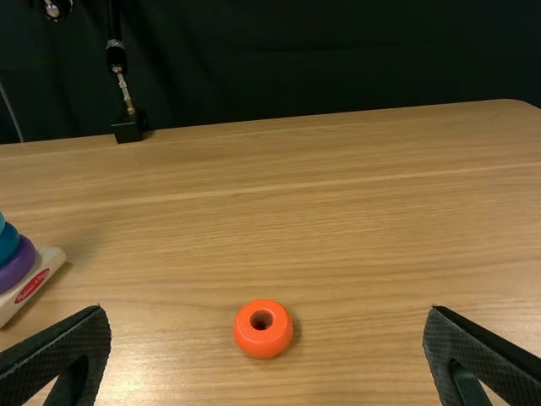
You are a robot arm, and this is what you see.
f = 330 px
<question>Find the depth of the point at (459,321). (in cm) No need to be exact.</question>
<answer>8cm</answer>
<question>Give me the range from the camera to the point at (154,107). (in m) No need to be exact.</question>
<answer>0.71m</answer>
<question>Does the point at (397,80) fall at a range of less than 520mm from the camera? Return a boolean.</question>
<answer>False</answer>
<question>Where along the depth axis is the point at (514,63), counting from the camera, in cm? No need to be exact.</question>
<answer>62cm</answer>
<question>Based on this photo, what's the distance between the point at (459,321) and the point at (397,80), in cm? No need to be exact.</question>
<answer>67cm</answer>
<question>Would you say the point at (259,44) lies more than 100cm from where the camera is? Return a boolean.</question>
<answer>False</answer>
